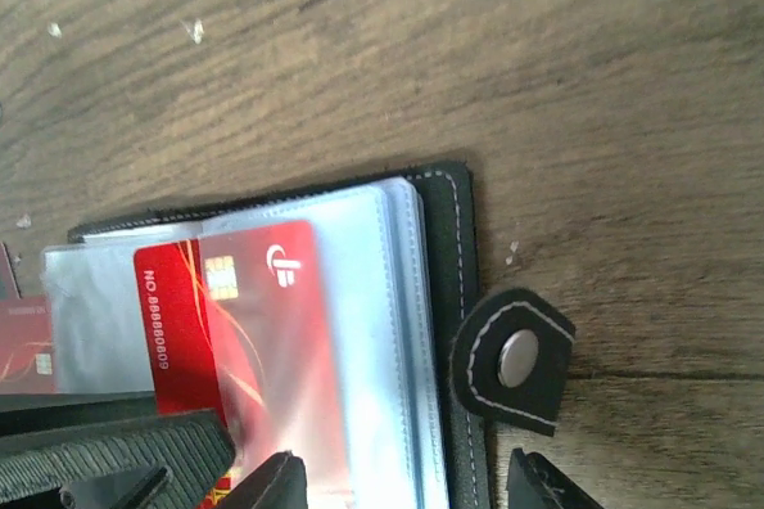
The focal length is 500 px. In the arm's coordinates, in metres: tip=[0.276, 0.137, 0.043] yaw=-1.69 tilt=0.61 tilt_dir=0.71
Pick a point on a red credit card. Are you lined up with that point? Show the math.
Red credit card: at (19, 321)
Going straight down, the gripper lands at: (451, 448)
Error right in the image: about -0.197 m
Error up in the image: about 0.021 m
Image right, in the arm's axes = (cos(yaw), sin(yaw)) = (cos(-1.69), sin(-1.69)) = (-0.119, -0.993)
Image up, in the arm's axes = (-sin(yaw), cos(yaw)) = (0.993, -0.119)
Move = error right * image right + error up * image up = -0.197 * (-0.119, -0.993) + 0.021 * (0.993, -0.119) = (0.044, 0.193) m
Goal = tip + move = (0.276, 0.137) + (0.044, 0.193) = (0.320, 0.330) m
Length of the move = sqrt(0.044^2 + 0.193^2) = 0.198 m
Lined up (within 0.02 m)? 0.198 >= 0.02, so no
